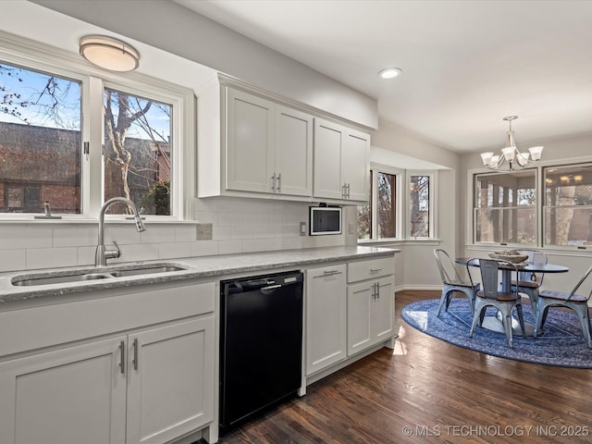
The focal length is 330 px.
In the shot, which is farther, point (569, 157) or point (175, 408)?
point (569, 157)

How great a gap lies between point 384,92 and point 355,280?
191 centimetres

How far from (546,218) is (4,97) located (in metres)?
6.48

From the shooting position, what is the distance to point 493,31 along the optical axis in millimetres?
2230

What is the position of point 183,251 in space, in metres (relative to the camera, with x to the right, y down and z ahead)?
(-0.78, 0.20, 2.29)

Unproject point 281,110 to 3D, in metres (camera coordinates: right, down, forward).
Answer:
(-0.11, -0.85, 2.52)

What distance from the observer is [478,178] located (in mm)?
5871

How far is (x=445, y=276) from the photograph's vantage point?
405 cm

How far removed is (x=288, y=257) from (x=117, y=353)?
3.92 feet

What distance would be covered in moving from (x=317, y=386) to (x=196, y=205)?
1.57 metres

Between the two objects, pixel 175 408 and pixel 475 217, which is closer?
pixel 175 408

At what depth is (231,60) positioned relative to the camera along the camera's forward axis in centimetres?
221

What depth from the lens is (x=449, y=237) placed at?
19.0 feet

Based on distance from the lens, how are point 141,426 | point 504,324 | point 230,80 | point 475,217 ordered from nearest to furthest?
1. point 141,426
2. point 230,80
3. point 504,324
4. point 475,217

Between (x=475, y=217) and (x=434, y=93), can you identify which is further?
(x=475, y=217)

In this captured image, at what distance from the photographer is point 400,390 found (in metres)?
2.29

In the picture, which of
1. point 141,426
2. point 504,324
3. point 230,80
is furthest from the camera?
point 504,324

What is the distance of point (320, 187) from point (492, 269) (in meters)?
1.89

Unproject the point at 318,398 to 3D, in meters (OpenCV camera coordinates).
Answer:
(0.15, 1.18, 2.20)

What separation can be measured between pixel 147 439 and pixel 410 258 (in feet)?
16.4

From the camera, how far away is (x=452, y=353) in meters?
2.94

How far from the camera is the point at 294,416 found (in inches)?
78.3

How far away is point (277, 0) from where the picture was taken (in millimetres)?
1928
